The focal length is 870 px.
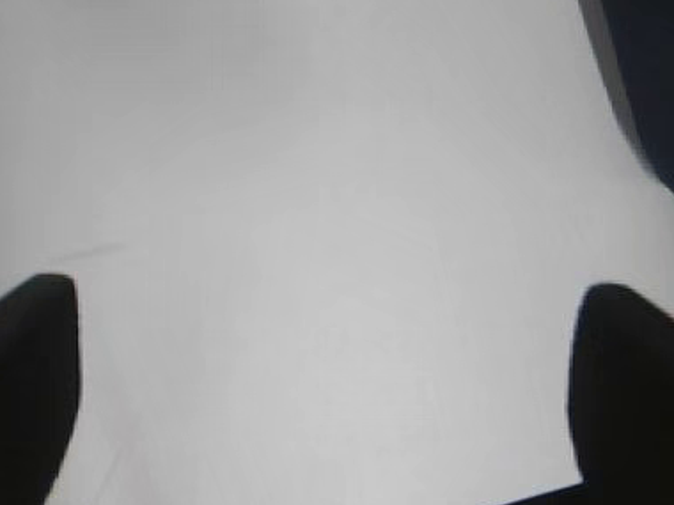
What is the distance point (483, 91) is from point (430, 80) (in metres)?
0.025

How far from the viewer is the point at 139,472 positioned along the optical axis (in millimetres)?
419

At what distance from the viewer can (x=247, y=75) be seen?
1.299 feet

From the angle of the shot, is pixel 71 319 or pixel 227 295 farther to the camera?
pixel 227 295

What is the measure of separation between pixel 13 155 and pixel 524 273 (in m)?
0.243

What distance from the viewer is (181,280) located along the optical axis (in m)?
0.408

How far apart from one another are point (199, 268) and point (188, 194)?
3.5 cm

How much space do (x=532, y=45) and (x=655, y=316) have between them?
31.4 centimetres

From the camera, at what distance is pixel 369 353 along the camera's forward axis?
0.418 metres

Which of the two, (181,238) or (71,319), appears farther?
(181,238)

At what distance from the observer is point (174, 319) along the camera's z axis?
41.0 centimetres

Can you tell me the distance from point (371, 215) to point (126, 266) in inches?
4.57

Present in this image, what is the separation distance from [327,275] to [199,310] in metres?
0.062

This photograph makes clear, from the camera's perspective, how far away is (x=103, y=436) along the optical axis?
415 mm

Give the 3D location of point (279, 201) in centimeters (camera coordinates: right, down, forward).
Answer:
(-2.7, -2.4, 40.5)

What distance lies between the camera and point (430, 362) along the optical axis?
0.420 meters

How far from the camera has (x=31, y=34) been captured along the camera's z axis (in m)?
0.387

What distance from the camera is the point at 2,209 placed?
0.397 metres

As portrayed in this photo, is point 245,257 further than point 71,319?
Yes

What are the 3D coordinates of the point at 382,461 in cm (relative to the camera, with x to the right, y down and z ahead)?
(2.1, 9.7, 42.5)

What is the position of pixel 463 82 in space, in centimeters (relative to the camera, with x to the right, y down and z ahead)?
(5.9, -7.9, 40.3)
